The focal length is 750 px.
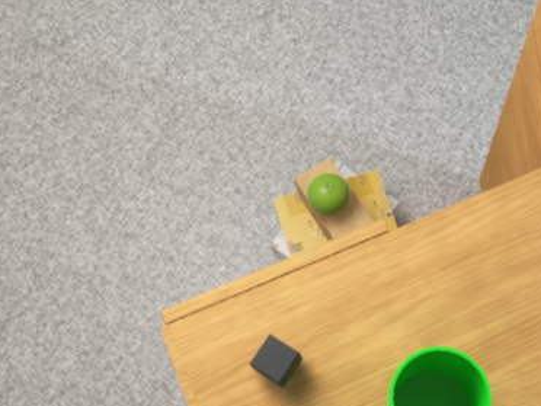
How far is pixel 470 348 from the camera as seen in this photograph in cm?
65.2

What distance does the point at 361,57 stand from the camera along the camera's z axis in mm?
1492

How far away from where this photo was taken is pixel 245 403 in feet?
2.173

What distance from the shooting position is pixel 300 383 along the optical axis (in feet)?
2.172

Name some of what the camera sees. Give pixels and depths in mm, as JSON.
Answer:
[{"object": "cube", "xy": [277, 361], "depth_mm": 641}, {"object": "mug", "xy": [442, 405], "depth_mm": 633}]

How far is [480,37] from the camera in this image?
1476 mm
